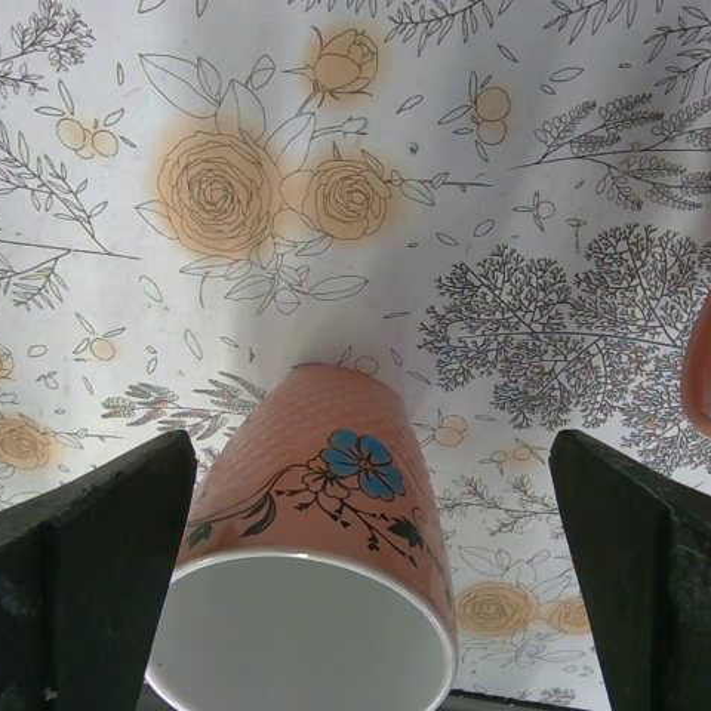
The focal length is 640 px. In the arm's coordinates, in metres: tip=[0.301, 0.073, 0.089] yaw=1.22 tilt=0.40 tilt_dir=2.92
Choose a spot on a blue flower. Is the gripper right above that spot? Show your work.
Blue flower: pixel (357, 458)
Going straight down, the gripper lands at: (387, 305)
Gap right in the image ≈ -0.005 m
Gap up in the image ≈ -0.017 m
Image right, in the arm's axes = (cos(yaw), sin(yaw)) = (cos(1.22), sin(1.22)) = (0.344, 0.939)
Image up, in the arm's axes = (-sin(yaw), cos(yaw)) = (-0.939, 0.344)
Move = gap right · image right + gap up · image up = -0.005 · (0.344, 0.939) + (-0.017) · (-0.939, 0.344) = (0.014, -0.011) m
Target = tip + move = (0.301, 0.073) + (0.014, -0.011) = (0.315, 0.062) m
Distance to move = √(0.014² + (-0.011)²) = 0.018 m
Lined up (within 0.02 m)? 0.018 < 0.02, so yes
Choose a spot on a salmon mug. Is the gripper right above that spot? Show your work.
Salmon mug: pixel (310, 615)
Going straight down, the gripper lands at: (387, 305)
Gap right in the image ≈ -0.015 m
Gap up in the image ≈ -0.049 m
Image right, in the arm's axes = (cos(yaw), sin(yaw)) = (cos(1.22), sin(1.22)) = (0.344, 0.939)
Image up, in the arm's axes = (-sin(yaw), cos(yaw)) = (-0.939, 0.344)
Move = gap right · image right + gap up · image up = -0.015 · (0.344, 0.939) + (-0.049) · (-0.939, 0.344) = (0.041, -0.031) m
Target = tip + move = (0.301, 0.073) + (0.041, -0.031) = (0.342, 0.042) m
Distance to move = √(0.041² + (-0.031)²) = 0.051 m
Lined up (within 0.02 m)? 0.051 ≥ 0.02, so no
